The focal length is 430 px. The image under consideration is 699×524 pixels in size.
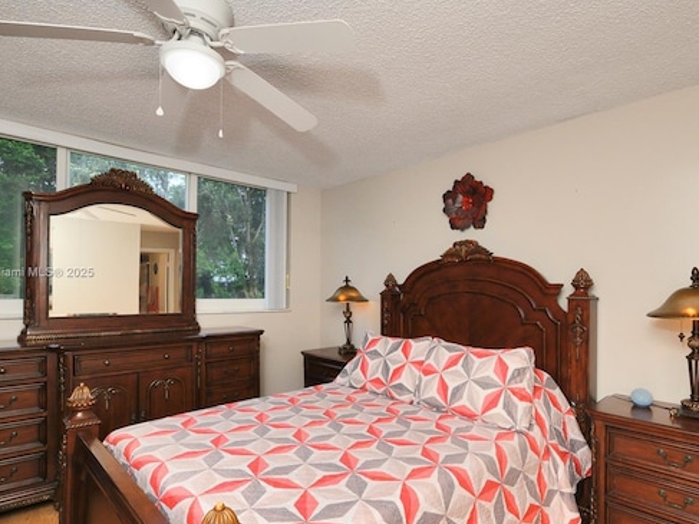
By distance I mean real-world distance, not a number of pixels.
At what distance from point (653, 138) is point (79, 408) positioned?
10.9 feet

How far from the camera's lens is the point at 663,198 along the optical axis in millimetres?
2308

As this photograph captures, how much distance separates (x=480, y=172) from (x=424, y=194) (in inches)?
21.5

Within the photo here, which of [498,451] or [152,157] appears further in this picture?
[152,157]

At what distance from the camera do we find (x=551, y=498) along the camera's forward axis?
2.03m

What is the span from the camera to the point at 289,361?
14.4ft

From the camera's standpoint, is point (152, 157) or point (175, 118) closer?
point (175, 118)

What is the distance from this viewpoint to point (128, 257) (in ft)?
11.1

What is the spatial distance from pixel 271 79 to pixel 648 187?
215cm

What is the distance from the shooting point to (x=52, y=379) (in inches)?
110

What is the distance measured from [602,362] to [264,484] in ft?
6.86

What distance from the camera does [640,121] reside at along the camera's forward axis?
241 cm

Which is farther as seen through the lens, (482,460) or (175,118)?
(175,118)

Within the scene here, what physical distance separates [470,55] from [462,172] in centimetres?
140

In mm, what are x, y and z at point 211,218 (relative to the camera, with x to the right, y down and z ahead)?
(-1250, -388, 4000)

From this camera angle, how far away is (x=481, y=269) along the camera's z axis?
303 centimetres

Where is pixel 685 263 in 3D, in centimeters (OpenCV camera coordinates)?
(180, 1, 222)

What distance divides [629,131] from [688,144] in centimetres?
31

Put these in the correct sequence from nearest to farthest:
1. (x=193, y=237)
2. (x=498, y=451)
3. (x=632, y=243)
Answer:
(x=498, y=451), (x=632, y=243), (x=193, y=237)

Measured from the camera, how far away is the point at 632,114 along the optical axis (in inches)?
96.2

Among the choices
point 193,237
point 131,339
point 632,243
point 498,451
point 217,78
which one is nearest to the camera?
point 217,78

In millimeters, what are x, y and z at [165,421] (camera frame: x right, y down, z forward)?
(-934, 814, 2219)

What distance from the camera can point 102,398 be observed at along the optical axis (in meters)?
2.92
